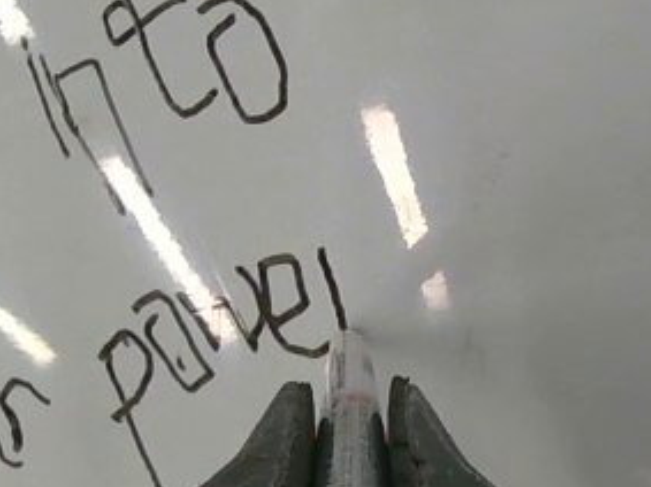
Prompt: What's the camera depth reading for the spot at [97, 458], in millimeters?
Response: About 267 mm.

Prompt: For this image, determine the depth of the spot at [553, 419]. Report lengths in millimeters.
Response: About 217 mm.

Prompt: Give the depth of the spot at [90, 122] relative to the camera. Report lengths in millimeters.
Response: About 232 mm.

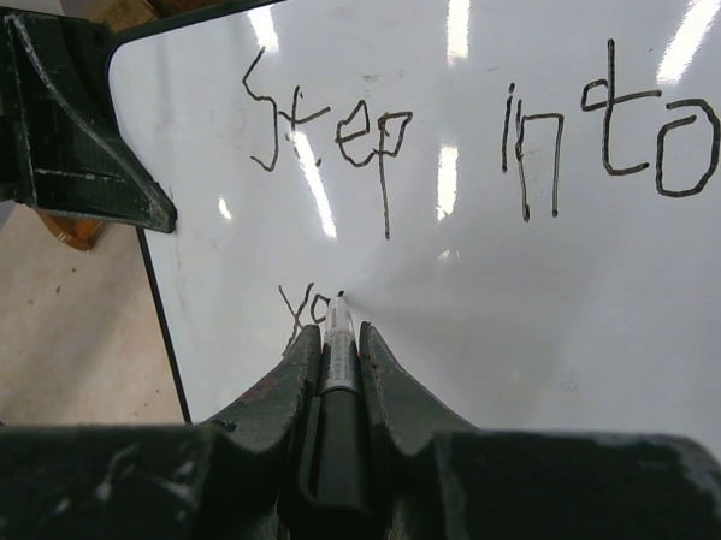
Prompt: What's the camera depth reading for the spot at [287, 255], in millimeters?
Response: About 231 mm.

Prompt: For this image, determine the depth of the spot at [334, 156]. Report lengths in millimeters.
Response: About 204 mm.

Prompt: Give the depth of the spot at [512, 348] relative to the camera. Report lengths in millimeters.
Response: About 195 mm.

